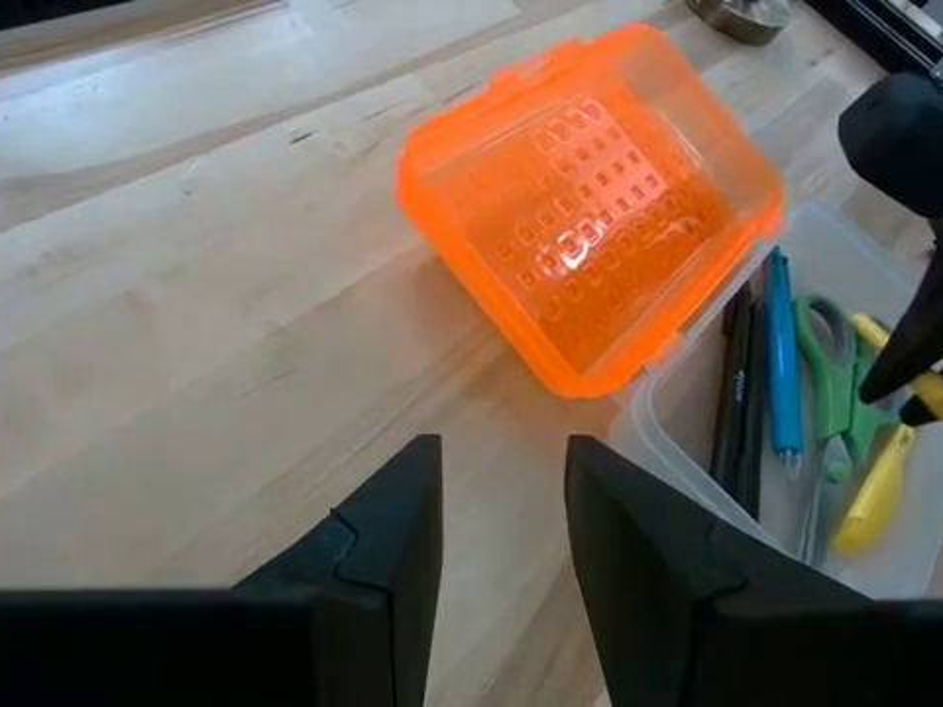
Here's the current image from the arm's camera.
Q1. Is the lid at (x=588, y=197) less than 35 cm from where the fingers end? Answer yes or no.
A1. Yes

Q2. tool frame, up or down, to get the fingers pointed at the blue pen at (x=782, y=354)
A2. down

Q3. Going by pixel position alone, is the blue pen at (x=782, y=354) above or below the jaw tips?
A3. Above

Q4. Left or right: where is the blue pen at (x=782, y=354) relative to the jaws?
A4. right

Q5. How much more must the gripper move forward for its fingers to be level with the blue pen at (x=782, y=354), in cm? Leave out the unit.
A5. 20.4

